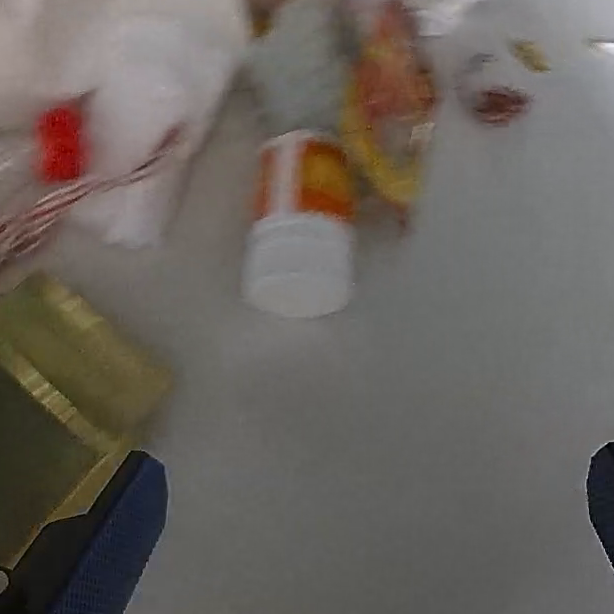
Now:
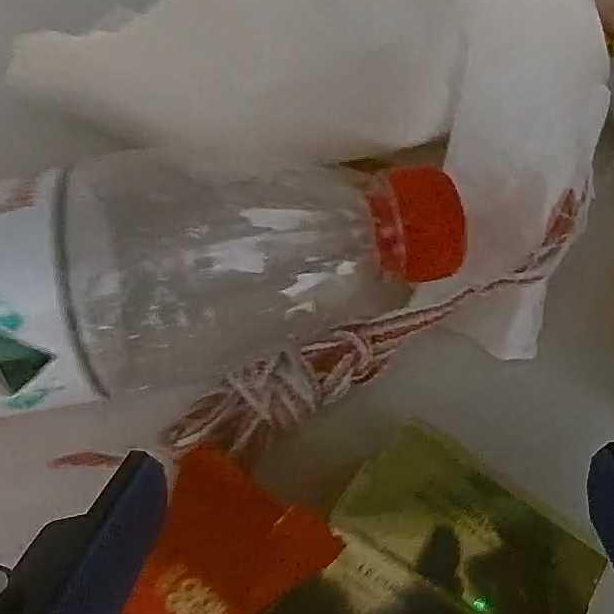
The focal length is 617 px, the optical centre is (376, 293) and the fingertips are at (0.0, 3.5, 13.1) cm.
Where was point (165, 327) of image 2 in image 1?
out of view
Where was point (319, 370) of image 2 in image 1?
out of view
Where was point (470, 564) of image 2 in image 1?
[58, 367]
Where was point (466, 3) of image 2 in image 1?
out of view
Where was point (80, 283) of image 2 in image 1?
out of view
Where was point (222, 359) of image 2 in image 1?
out of view
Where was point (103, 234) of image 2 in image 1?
out of view
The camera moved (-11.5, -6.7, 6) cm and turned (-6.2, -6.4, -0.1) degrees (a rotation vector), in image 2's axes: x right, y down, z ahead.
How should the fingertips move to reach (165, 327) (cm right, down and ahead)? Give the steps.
In image 1: out of view, so can't triangulate
Depth ≈ 13.6 cm
Right of the camera ≈ -4.8 cm
Down from the camera ≈ 0.8 cm
From the fingertips = (right, down, depth) − fingertips = (-4.8, 0.8, 13.6) − (0.0, 3.5, 13.1) = (-4.8, -2.7, 0.5) cm
Between the fingers? no
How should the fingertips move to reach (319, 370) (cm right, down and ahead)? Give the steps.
In image 1: out of view, so can't triangulate
Depth ≈ 16.7 cm
Right of the camera = (x − centre x) × depth / focal length = (319 − 376) × 16.7 / 617 = -1.5 cm
Down from the camera = (y − centre y) × depth / focal length = (370 − 293) × 16.7 / 617 = 2.1 cm
From the fingertips = (right, down, depth) − fingertips = (-1.5, 2.1, 16.7) − (0.0, 3.5, 13.1) = (-1.5, -1.4, 3.6) cm
Between the fingers? no
